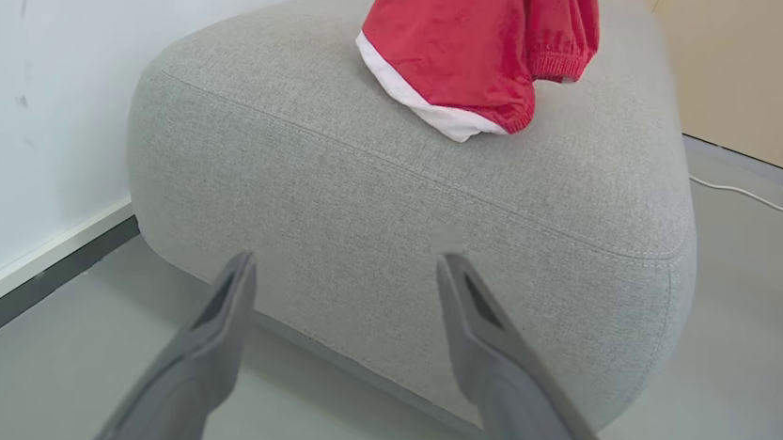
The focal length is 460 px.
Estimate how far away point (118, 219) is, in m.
0.620
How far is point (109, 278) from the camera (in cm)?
60.3
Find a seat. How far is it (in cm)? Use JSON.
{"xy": [399, 177], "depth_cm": 35.7}
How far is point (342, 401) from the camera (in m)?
0.530
